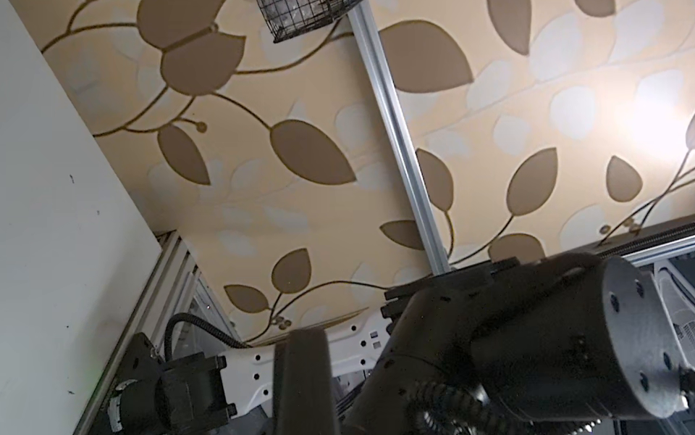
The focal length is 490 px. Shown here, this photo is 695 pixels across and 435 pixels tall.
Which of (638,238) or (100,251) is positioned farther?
(638,238)

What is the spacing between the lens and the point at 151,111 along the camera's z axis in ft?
2.340

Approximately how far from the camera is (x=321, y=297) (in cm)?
89.0

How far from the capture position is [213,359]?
1.686ft

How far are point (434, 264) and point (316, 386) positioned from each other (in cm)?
75.7

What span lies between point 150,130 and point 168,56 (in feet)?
0.378

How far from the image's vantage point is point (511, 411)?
21.8cm

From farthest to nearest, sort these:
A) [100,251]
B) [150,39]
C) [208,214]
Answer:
1. [208,214]
2. [150,39]
3. [100,251]

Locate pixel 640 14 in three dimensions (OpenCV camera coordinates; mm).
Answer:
(384, -252, 672)

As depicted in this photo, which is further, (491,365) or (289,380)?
(491,365)

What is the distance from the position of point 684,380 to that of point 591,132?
1.967 ft

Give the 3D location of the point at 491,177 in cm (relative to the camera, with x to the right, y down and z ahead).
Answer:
(22.1, -5.9, 77.9)

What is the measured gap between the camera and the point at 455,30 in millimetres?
669

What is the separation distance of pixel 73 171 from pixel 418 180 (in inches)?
19.02

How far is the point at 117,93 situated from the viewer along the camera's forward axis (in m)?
0.697

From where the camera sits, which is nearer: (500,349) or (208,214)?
(500,349)

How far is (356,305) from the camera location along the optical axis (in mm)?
901

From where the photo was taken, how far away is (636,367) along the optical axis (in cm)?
19.2

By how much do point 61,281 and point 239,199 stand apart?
31.7 cm

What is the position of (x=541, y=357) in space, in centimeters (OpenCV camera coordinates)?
(7.6, 5.2, 20.1)

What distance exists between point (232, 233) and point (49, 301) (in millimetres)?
348

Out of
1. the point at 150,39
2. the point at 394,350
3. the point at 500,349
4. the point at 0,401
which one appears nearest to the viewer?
the point at 500,349

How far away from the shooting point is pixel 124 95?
27.54 inches
